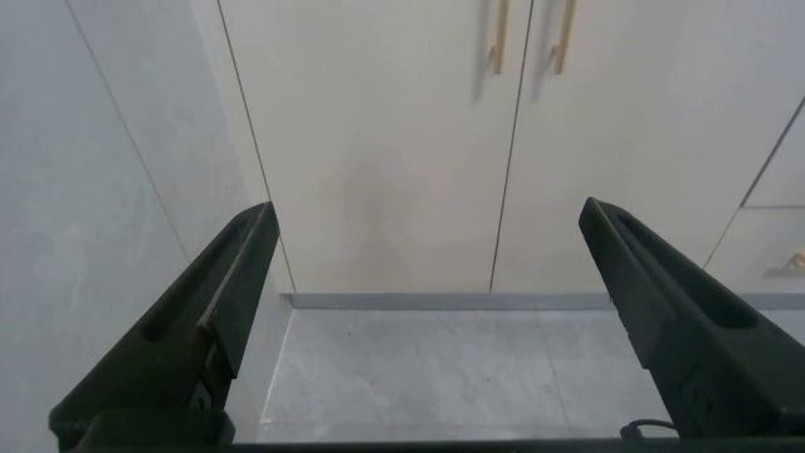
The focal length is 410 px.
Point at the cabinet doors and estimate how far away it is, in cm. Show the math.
Pixel: (530, 139)
Edge pixels: (513, 146), (772, 146)
Span in the image = 772 - 513 = 259 px
Real span ≈ 39.5 cm
Depth = focal length · real span / span in the image = 410 · 39.5 / 259 = 62.5 cm
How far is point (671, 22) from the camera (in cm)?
50.6
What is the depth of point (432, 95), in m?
0.566
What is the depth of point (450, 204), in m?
0.680
